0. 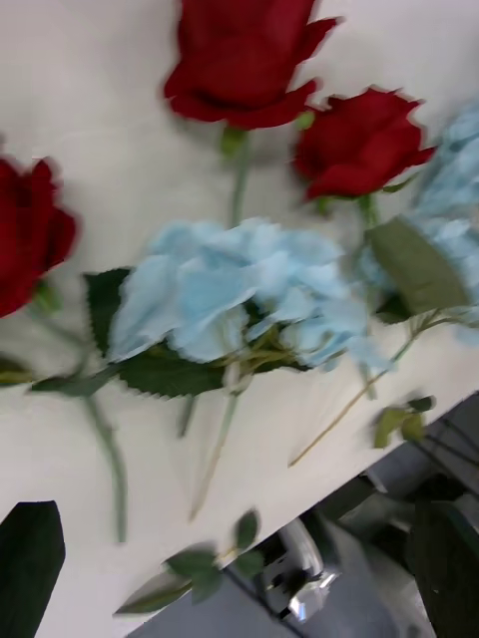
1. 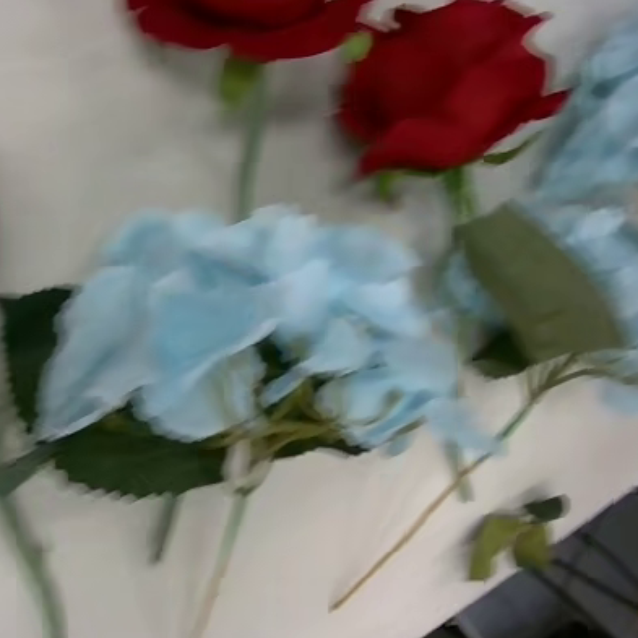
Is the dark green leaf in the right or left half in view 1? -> right
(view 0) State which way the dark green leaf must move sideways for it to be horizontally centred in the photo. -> left
